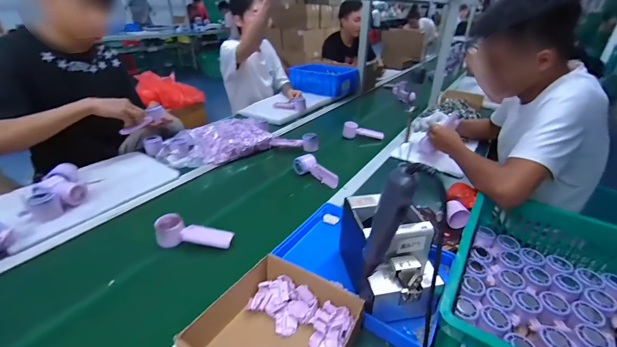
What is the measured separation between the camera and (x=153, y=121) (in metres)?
1.01

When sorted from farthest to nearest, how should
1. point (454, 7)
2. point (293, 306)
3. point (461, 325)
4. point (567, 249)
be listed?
point (454, 7) > point (567, 249) > point (293, 306) > point (461, 325)

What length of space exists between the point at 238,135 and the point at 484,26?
2.716ft

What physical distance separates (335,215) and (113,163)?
2.336ft

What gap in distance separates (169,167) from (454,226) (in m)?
0.82

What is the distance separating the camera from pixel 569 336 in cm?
54.2

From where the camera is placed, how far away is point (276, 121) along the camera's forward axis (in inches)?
52.12

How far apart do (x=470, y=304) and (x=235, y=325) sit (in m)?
0.47

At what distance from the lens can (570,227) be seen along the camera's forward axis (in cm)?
66.3

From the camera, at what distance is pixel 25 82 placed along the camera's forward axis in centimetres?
86.6

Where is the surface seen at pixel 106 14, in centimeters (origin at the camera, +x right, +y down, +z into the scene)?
(-63.1, -49.8, 91.9)

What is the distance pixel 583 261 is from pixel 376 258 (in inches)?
23.76

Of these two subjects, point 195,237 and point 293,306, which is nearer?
point 293,306

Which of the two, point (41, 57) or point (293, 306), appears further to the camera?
point (41, 57)

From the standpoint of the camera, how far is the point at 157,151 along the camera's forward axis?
99.9cm

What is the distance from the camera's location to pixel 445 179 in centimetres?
93.1

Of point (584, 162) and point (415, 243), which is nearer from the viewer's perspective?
point (415, 243)

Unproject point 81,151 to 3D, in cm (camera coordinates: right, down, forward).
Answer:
(-83.6, -8.2, 109.2)

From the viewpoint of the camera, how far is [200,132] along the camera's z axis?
108.7 centimetres

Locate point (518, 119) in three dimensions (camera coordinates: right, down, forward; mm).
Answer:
(623, -160, 840)

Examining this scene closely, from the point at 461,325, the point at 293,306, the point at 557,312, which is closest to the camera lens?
the point at 461,325

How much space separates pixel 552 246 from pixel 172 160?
3.595ft

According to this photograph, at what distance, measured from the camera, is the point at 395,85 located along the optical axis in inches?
66.38
